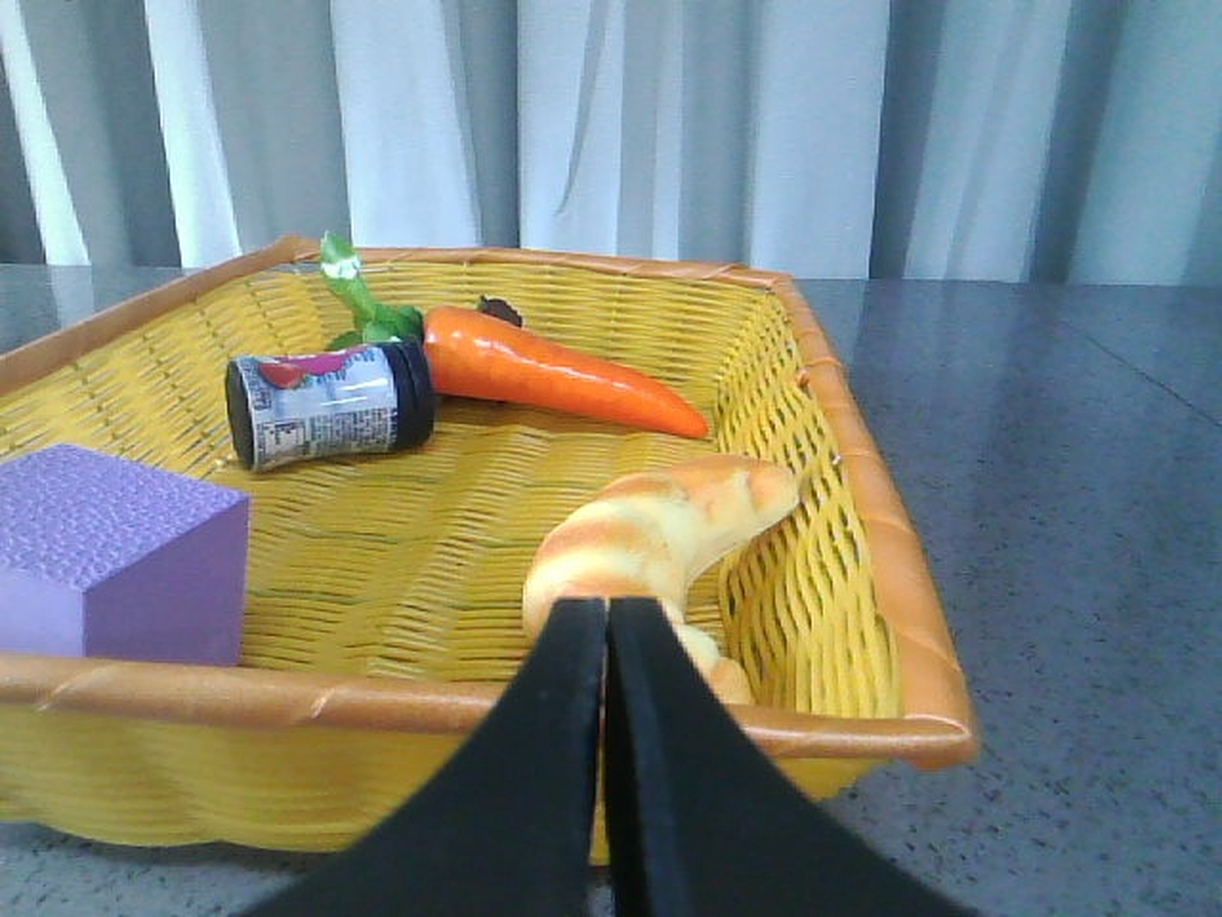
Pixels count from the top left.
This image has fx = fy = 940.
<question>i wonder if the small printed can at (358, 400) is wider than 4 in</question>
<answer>No</answer>
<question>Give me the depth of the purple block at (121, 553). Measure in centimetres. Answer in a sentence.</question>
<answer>The distance from the camera to the purple block at (121, 553) is 22.9 cm.</answer>
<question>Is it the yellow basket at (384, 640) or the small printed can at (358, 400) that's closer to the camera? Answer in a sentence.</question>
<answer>Between the yellow basket at (384, 640) and the small printed can at (358, 400), the one more in the foreground is the yellow basket.</answer>
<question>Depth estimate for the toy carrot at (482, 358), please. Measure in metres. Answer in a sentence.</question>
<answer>The distance between the lens and the toy carrot at (482, 358) is 0.428 m.</answer>
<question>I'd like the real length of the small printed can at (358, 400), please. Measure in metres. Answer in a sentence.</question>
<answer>The span of the small printed can at (358, 400) along its longest direction is 0.082 m.</answer>
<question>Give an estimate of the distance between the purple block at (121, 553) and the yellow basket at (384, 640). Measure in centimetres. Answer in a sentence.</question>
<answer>The purple block at (121, 553) and the yellow basket at (384, 640) sit about 9.5 cm from each other.</answer>
